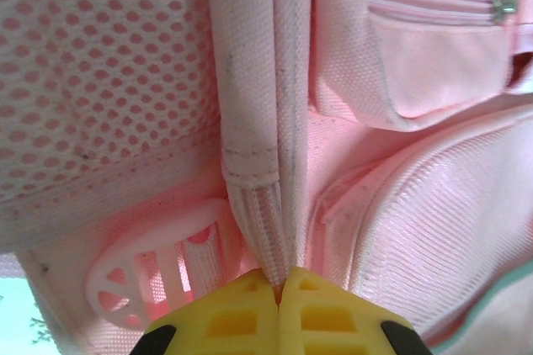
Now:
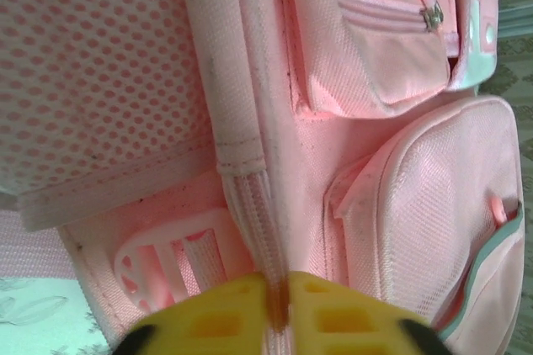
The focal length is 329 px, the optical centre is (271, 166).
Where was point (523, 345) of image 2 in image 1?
out of view
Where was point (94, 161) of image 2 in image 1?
moved
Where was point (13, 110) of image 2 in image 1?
out of view
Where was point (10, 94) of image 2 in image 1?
out of view
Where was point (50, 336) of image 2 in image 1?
out of view
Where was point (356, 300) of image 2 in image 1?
on the gripper
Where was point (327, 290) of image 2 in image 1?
on the gripper
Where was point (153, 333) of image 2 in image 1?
on the gripper
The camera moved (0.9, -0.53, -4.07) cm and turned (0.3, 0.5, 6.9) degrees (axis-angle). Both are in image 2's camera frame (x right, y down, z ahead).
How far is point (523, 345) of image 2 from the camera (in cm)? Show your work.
Match in image 1: out of view, so can't triangulate
Depth by eye ≈ 61.0 cm
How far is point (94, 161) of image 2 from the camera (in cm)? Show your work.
Match in image 1: it moved, so can't triangulate
Depth by eye ≈ 7.9 cm
